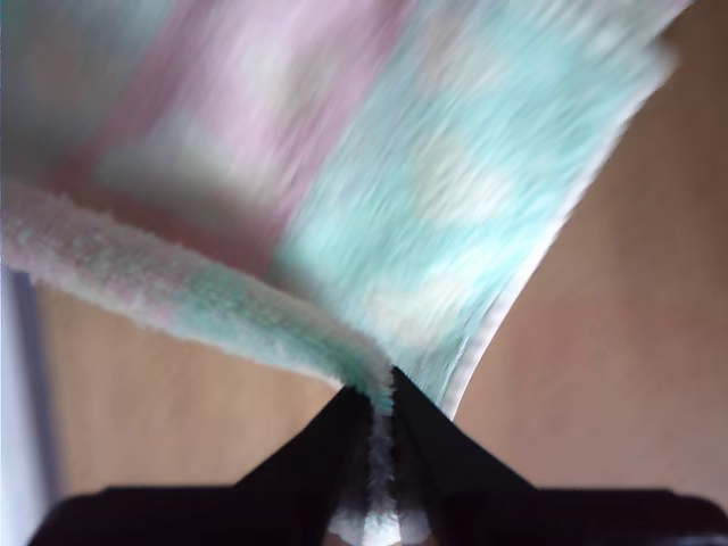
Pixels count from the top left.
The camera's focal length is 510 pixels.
Input: Quick one: depth of the spot at pixel (x=597, y=19) in m? Tell me briefly.
Output: From the viewpoint of this photo, the spot at pixel (x=597, y=19) is 0.164 m away.
Input: Determine whether the spot at pixel (x=413, y=431) is positioned farther from the camera than the spot at pixel (x=137, y=373). (Y/N)
Output: N
Input: the depth at the spot at pixel (x=73, y=165) in m? Tell me briefly.
Output: The spot at pixel (x=73, y=165) is at a depth of 0.195 m.
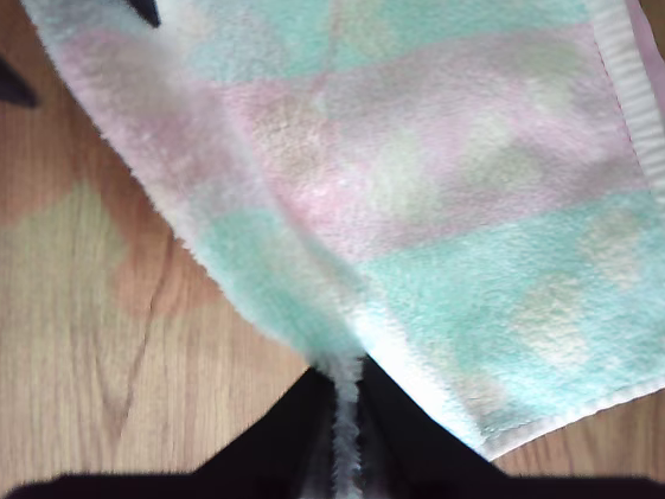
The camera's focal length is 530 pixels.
Input: Quick one: depth of the spot at pixel (x=605, y=223) in m? Tell me briefly.
Output: From the viewpoint of this photo, the spot at pixel (x=605, y=223) is 0.212 m away.
Input: the depth at the spot at pixel (x=648, y=403) in m? Tell me briefly.
Output: The spot at pixel (x=648, y=403) is at a depth of 0.211 m.
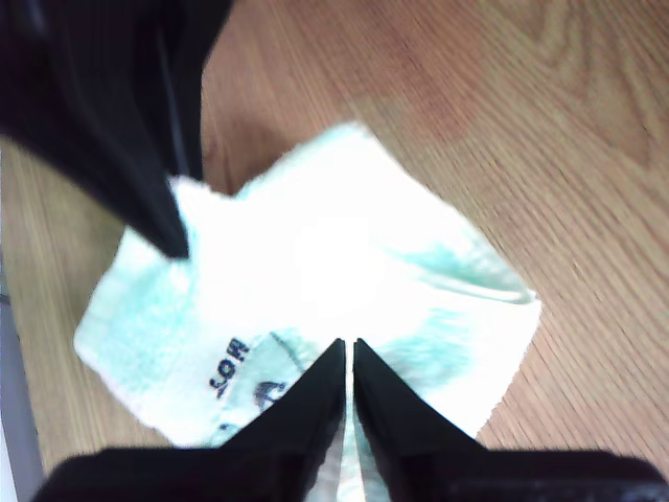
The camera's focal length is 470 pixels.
Input: Quick one: depth of the spot at pixel (x=307, y=386) in m? Tell me briefly.
Output: From the viewpoint of this photo, the spot at pixel (x=307, y=386) is 0.100 m away.
Input: the depth at the spot at pixel (x=639, y=155) in m? Tell me briefly.
Output: The spot at pixel (x=639, y=155) is at a depth of 0.193 m.
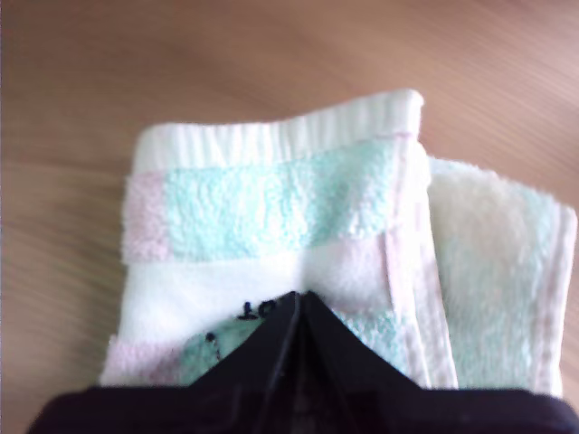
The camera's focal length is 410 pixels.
Input: Quick one: depth of the spot at pixel (x=11, y=288) in m? Tell me briefly.
Output: From the viewpoint of this photo, the spot at pixel (x=11, y=288) is 0.140 m away.
Input: the depth at the spot at pixel (x=555, y=250) in m? Tell me briefly.
Output: The spot at pixel (x=555, y=250) is at a depth of 0.116 m.
